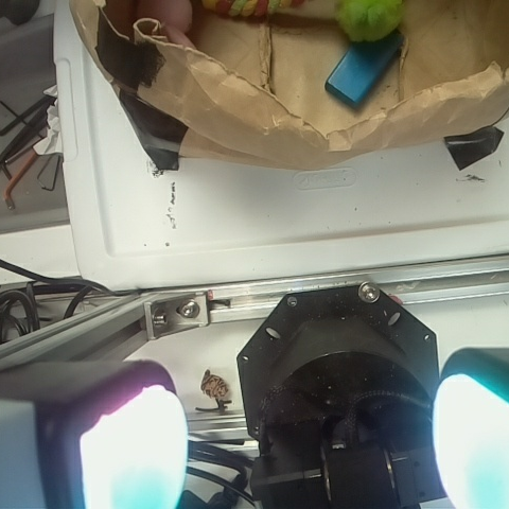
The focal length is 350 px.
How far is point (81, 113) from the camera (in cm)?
27.7
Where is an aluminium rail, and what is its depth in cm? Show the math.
Position in the image: (250, 306)
Endpoints: (423, 264), (427, 302)
Span in pixels = sqrt((427 - 423)^2 + (302 - 264)^2) = 38 px
Physical span: about 2.9 cm
Depth = focal length * physical span / span in pixels = 350 * 2.9 / 38 = 26.7 cm
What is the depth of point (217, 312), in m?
0.270
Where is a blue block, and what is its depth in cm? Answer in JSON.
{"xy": [364, 68], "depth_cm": 25.4}
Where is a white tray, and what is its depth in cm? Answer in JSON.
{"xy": [344, 206], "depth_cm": 26.9}
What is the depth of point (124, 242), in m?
0.275
